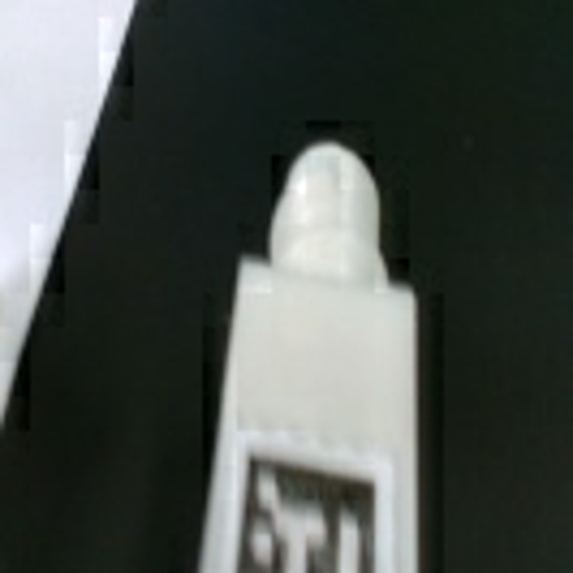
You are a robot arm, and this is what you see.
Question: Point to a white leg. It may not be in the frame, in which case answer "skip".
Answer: (x=316, y=381)

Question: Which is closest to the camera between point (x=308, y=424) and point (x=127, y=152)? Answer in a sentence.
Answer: Of the two, point (x=308, y=424) and point (x=127, y=152), the one nearest the camera is point (x=308, y=424).

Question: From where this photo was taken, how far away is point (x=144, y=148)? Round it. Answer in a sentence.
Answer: The depth of point (x=144, y=148) is 18 cm.

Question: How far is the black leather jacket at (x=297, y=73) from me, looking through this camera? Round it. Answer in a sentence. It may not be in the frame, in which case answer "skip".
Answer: skip

